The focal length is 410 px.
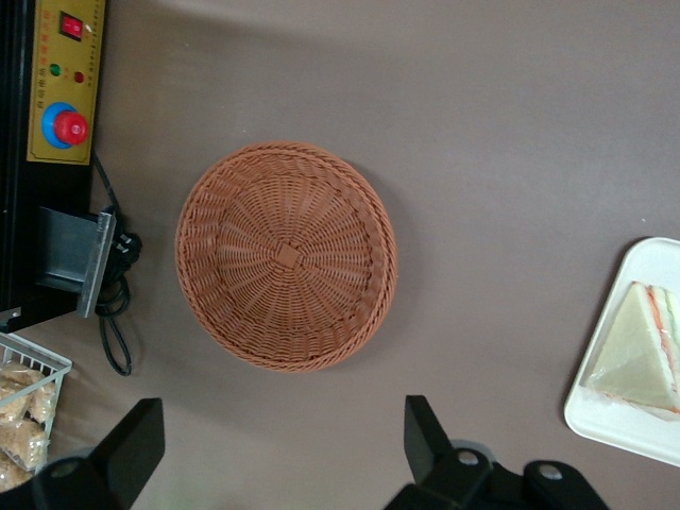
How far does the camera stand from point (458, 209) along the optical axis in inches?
20.35

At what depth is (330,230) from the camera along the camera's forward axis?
534 millimetres

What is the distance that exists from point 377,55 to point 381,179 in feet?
0.49

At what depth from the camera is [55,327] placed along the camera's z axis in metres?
0.68

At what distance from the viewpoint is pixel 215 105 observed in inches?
21.89

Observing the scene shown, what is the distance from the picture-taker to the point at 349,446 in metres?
0.61

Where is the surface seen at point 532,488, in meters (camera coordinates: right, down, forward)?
(0.044, 0.052, 0.094)

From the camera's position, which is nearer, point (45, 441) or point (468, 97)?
point (468, 97)

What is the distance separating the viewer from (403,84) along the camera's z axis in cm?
50.4

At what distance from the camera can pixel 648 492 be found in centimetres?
53.0

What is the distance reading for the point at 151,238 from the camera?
24.05 inches

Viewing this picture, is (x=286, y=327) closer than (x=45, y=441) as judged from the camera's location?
Yes

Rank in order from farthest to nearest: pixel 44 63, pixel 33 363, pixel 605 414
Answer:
pixel 33 363 → pixel 605 414 → pixel 44 63

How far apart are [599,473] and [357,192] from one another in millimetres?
484

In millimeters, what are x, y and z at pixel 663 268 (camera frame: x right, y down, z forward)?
(376, 9, 480)

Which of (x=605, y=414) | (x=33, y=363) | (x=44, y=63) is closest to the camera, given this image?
(x=44, y=63)

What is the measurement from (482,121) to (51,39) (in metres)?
0.52

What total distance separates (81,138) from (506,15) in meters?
0.55

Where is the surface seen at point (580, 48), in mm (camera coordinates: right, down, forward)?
(268, -239, 461)

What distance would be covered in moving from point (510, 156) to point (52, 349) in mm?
763

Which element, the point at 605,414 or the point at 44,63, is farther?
the point at 605,414

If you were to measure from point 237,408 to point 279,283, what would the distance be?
0.731 ft

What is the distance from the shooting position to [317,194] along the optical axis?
0.53 metres
